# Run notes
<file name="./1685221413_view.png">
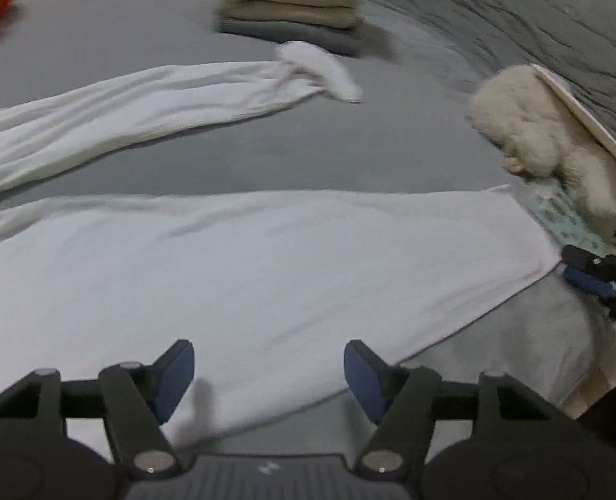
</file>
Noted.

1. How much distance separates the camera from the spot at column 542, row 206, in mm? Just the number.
380
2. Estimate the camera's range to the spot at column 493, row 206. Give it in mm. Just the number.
351
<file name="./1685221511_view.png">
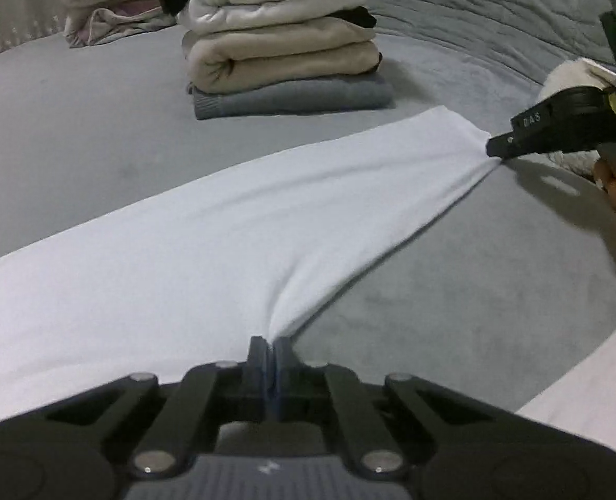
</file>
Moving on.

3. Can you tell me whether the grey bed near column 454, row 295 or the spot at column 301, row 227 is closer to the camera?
grey bed near column 454, row 295
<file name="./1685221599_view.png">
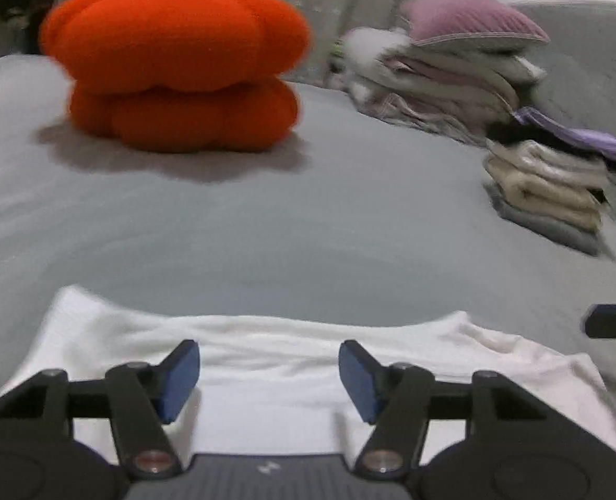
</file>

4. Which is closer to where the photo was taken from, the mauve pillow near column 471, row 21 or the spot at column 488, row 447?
spot at column 488, row 447
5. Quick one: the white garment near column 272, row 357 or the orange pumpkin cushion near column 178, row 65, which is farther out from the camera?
orange pumpkin cushion
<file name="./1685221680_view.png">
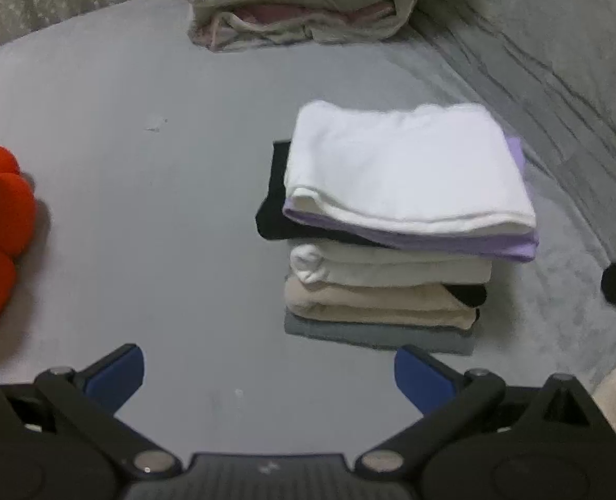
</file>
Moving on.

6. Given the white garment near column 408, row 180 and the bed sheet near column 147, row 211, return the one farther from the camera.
bed sheet
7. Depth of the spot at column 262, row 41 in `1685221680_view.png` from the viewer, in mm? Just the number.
706
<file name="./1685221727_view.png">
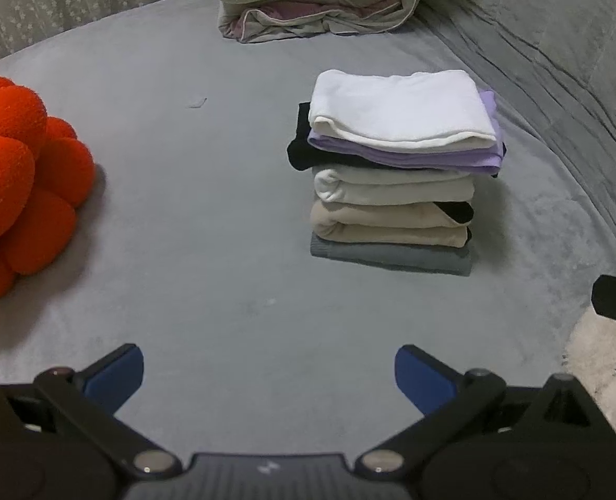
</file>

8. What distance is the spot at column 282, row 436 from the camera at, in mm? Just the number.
357
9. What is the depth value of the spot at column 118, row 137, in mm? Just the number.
626
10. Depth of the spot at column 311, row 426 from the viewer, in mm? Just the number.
363
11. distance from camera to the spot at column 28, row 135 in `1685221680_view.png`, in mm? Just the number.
564
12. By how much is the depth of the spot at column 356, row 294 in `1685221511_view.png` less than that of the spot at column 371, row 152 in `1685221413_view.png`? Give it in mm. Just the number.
156
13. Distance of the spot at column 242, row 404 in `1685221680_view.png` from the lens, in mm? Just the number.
345
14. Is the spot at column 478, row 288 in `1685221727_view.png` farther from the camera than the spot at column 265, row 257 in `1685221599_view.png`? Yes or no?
yes
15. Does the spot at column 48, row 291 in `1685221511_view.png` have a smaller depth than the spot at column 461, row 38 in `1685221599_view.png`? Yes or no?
yes
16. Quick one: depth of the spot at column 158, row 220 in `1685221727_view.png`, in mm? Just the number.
514
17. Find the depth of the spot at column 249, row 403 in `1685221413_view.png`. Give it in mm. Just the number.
175
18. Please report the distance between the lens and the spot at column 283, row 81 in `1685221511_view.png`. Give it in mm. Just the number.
357
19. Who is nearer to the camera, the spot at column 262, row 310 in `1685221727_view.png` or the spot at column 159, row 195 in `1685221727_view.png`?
spot at column 262, row 310 in `1685221727_view.png`
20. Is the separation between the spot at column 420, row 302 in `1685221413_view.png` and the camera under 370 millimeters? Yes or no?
yes
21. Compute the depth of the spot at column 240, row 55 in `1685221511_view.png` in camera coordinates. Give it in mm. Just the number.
330
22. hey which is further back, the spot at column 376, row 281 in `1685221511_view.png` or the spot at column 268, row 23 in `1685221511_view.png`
spot at column 268, row 23 in `1685221511_view.png`
